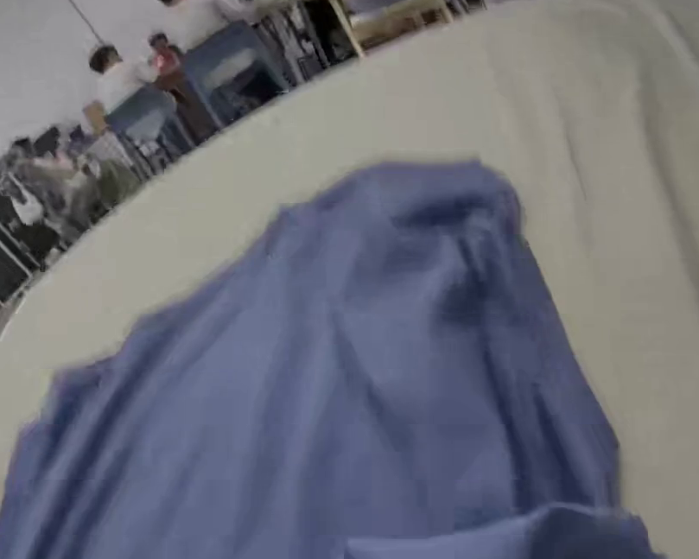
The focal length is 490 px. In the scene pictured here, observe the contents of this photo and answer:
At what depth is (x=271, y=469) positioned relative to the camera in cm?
28.5

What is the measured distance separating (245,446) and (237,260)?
0.877 ft

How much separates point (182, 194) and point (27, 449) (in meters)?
0.609

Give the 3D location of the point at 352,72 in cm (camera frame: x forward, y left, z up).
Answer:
(108.0, 1.1, 47.1)

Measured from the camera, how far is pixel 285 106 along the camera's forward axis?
3.692ft

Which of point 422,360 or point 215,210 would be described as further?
point 215,210

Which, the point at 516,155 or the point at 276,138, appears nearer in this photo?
the point at 516,155

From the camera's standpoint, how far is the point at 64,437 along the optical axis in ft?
1.603

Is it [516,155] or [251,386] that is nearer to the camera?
[251,386]

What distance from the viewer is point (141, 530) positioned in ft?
1.020

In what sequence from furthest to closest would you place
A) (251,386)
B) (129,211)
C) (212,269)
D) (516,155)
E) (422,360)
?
(129,211), (212,269), (516,155), (251,386), (422,360)

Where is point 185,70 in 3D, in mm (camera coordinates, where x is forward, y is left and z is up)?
(2797, 1005, 1288)

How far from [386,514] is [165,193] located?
1.048m

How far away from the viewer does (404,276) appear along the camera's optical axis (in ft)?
1.049

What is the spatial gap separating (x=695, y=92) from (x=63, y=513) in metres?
0.715

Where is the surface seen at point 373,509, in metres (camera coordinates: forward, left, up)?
(0.225, -0.010, -0.113)

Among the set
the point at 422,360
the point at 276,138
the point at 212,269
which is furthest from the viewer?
the point at 276,138

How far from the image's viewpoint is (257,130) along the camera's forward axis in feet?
3.536

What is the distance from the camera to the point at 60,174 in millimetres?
3487

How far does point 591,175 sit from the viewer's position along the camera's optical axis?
0.355m

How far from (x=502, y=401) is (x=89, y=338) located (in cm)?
66.9

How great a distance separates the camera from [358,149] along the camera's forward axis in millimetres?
631

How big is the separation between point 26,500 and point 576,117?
699mm
